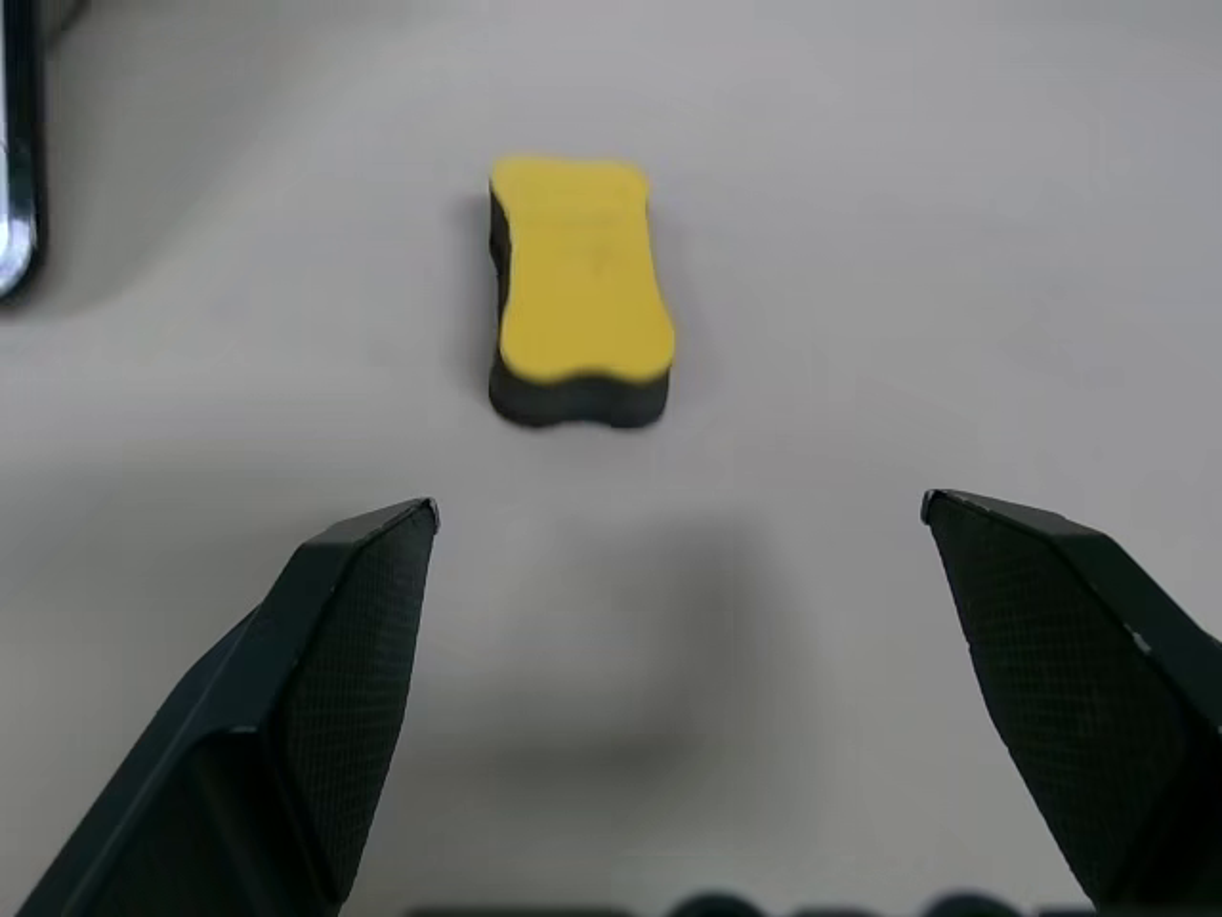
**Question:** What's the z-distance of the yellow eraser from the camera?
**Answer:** The photo places the yellow eraser at a depth of 143 mm.

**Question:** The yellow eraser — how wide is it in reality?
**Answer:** Width-wise, the yellow eraser comes in at 31 mm.

